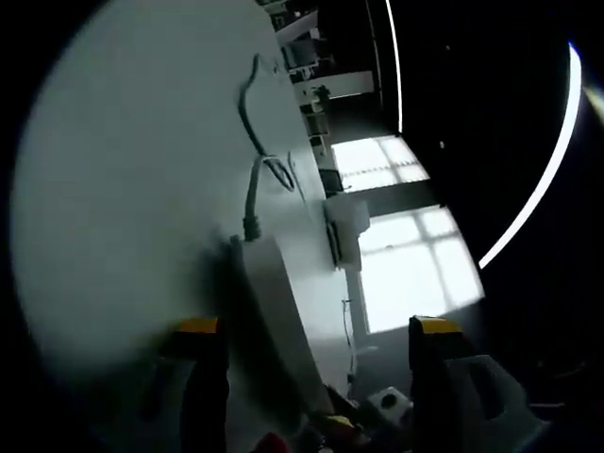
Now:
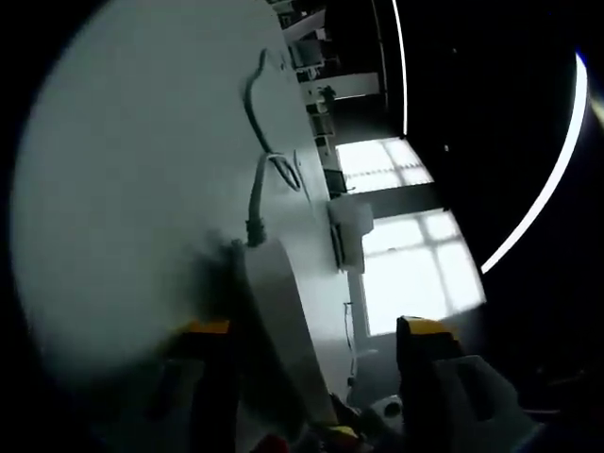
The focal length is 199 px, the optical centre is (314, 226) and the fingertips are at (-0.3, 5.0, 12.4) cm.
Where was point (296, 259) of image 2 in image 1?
[292, 259]
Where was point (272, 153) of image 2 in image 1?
[266, 155]
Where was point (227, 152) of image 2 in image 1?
[224, 156]
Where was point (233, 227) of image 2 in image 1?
[231, 225]
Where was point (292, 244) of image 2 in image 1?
[287, 245]
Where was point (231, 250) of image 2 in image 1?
[230, 247]
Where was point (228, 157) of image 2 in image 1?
[225, 160]
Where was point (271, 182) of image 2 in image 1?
[265, 183]
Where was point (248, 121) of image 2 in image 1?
[242, 125]
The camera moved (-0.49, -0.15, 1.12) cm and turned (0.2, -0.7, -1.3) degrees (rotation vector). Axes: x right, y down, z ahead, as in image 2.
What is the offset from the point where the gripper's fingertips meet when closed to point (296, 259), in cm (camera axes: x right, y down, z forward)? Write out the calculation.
Same point in image 1: (292, 259)
Lens distortion: small
Corrected for the turn = (292, 259) rotated by (-0.2, 0.7, 1.3) degrees = (294, 259)
Shift in x = 294 - 296 = -2 px, too small to triangulate
Depth ≈ 30.5 cm
Right of the camera = (x - centre x) * depth / focal length = (296 - 314) * 30.5 / 199 = -2.8 cm
Down from the camera = (y - centre y) * depth / focal length = (259 - 226) * 30.5 / 199 = 5.1 cm
Offset = (right, down, depth) - fingertips = (-2.8, 5.1, 30.5) - (-0.3, 5.0, 12.4) = (-2.5, 0.1, 18.1) cm
Is that point where the fingertips would close? no
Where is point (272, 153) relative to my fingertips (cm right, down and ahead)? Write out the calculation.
Same point in image 1: (266, 155)
Lens distortion: small
Corrected for the turn = (266, 155) rotated by (-0.2, 0.7, 1.3) degrees = (270, 155)
Shift in x = 270 - 272 = -2 px, too small to triangulate
Depth ≈ 24.1 cm
Right of the camera ≈ -5.5 cm
Down from the camera ≈ -9.4 cm
Offset = (right, down, depth) - fingertips = (-5.5, -9.4, 24.1) - (-0.3, 5.0, 12.4) = (-5.2, -14.4, 11.7) cm
Is that point where the fingertips would close? no
